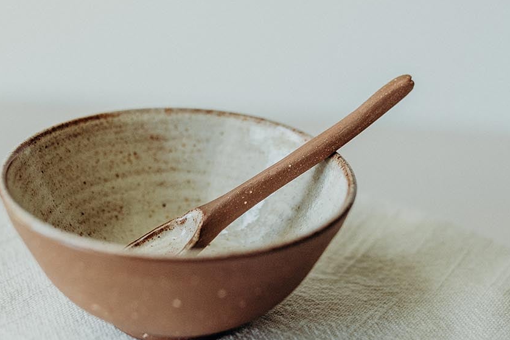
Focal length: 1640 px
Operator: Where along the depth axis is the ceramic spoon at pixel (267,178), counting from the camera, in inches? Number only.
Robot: 21.9
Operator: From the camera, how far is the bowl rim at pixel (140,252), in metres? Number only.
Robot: 0.480
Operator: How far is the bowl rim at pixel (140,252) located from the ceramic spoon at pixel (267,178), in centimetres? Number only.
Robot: 8.9
